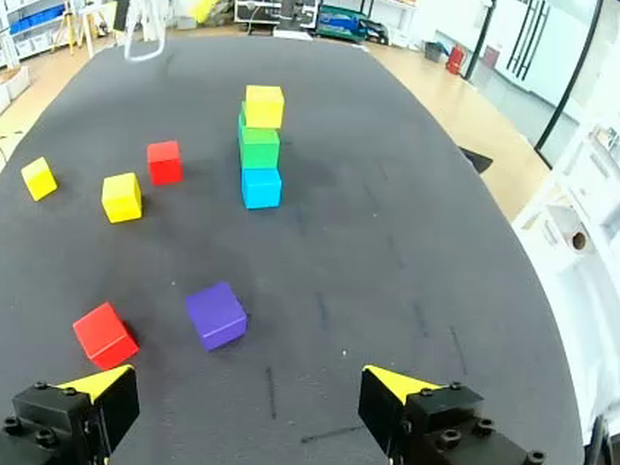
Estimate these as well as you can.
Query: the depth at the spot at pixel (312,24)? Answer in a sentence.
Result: It's roughly 320.6 centimetres from the lens.
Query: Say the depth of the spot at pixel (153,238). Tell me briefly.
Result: Roughly 23.7 centimetres from the viewpoint.
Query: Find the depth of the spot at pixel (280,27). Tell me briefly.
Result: Depth: 231.4 centimetres.
